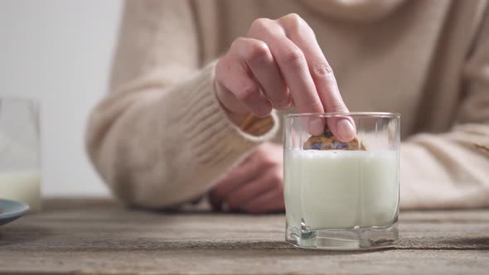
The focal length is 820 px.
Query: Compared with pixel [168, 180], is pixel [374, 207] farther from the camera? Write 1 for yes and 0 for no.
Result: 0
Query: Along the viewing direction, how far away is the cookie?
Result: 553 mm.
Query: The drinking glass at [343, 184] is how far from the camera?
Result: 551 mm.
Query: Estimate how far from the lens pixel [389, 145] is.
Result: 567 mm.
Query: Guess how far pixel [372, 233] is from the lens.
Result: 558 mm.
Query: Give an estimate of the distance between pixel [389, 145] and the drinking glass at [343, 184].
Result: 46 mm.
